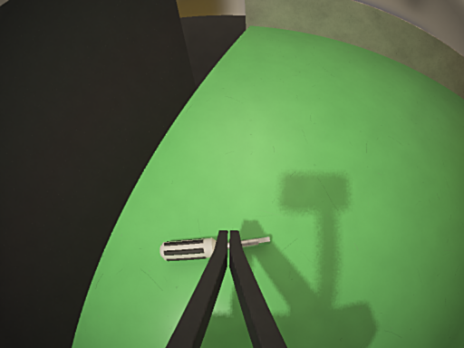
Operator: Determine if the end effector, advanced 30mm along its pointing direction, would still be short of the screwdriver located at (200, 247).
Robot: No
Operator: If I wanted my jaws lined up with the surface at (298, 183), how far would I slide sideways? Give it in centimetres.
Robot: Right: 7.0cm
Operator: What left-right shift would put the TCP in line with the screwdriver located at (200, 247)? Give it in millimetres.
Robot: Left: 23mm
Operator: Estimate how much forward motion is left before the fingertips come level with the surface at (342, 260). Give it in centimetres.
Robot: ~0.8cm
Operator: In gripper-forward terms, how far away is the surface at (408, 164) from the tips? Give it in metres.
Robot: ~0.088m
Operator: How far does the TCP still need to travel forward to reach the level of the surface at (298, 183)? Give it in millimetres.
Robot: ~79mm
